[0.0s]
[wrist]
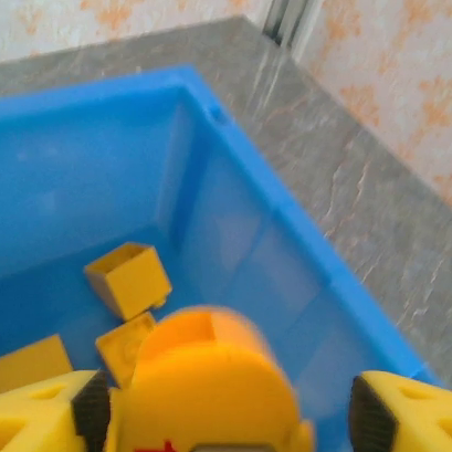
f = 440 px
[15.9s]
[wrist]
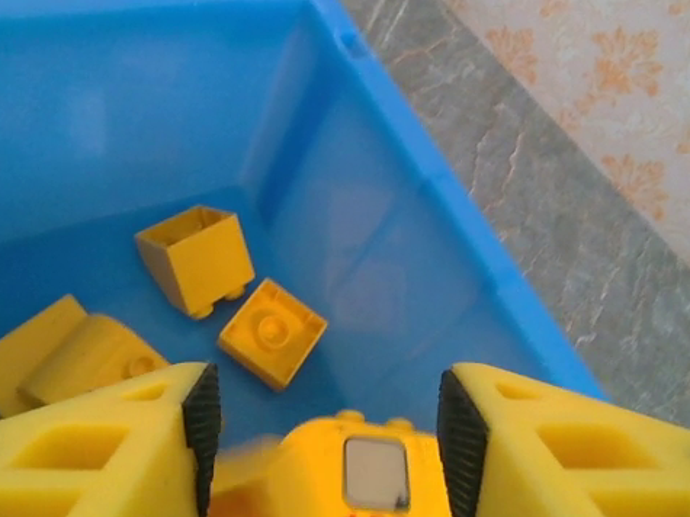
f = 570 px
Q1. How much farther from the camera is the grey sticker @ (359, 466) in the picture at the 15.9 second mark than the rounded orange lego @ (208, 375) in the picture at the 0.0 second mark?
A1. 82 mm.

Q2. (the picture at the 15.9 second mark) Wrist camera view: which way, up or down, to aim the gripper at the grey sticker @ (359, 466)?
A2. Down.

